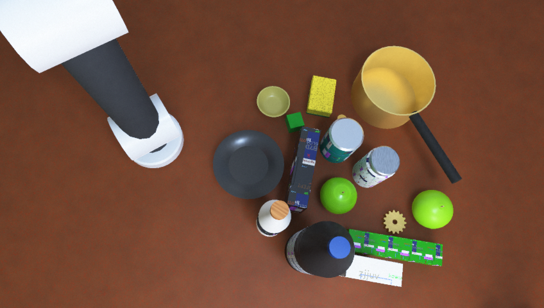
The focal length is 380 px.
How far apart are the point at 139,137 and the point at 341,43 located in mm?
556

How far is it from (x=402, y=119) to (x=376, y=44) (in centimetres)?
24.0

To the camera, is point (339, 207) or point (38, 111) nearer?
point (339, 207)

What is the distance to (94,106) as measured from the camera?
882mm

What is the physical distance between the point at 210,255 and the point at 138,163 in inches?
9.99

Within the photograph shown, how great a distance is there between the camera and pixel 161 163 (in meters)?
0.829

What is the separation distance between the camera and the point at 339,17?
996mm

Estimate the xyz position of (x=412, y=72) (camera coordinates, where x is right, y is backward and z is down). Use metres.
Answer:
(0.341, -0.925, -0.198)

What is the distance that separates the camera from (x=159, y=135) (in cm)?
74.9

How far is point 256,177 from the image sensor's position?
0.863 metres

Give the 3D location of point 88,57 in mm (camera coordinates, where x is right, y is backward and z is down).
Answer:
(-217, -452, -114)

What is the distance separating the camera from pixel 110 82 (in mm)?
519

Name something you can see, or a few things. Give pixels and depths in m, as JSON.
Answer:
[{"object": "bottle", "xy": [273, 217], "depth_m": 0.628}, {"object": "box", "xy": [375, 271], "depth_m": 0.653}, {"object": "block", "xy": [294, 122], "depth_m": 0.873}, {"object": "plate", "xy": [248, 164], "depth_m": 0.869}]

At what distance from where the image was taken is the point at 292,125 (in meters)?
0.871

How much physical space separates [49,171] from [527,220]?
108.8cm

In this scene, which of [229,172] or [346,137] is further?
[229,172]

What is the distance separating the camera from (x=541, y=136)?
3.112ft
